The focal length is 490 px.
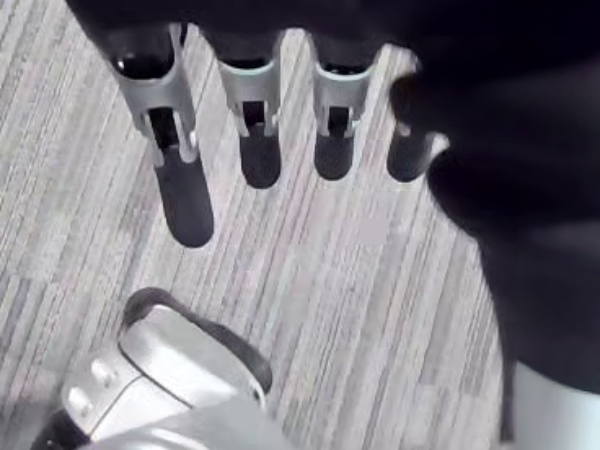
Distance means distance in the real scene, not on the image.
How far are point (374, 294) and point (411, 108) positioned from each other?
0.572m

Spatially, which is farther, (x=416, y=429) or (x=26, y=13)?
(x=416, y=429)

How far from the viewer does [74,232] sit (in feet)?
1.707

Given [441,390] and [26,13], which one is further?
[441,390]

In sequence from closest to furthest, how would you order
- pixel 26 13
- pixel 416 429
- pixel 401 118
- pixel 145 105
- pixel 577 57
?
pixel 577 57
pixel 401 118
pixel 145 105
pixel 26 13
pixel 416 429

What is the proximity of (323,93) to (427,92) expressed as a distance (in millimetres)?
98

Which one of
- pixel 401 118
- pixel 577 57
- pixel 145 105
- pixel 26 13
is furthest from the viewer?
pixel 26 13

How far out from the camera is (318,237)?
599 millimetres

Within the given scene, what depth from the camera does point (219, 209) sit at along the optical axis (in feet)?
1.854

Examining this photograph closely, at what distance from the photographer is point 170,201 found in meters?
0.159

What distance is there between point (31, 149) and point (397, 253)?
1.402ft

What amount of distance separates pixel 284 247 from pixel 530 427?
20.16 inches

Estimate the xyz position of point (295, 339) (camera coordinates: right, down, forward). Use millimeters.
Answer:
(-5, 139, 596)

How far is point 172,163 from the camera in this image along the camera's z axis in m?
0.146

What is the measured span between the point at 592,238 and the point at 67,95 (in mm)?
549

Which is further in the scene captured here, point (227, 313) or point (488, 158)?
point (227, 313)

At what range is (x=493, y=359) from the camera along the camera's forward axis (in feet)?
2.295

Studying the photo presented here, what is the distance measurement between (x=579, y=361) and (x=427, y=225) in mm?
602

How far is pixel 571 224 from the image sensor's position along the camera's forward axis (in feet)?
0.171

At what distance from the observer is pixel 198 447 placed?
240 mm

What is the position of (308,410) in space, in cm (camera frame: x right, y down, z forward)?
(1.1, 22.7, 60.4)

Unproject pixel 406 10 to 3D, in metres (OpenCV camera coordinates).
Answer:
(0.013, -0.027, 0.062)

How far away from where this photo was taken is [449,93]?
0.065 m
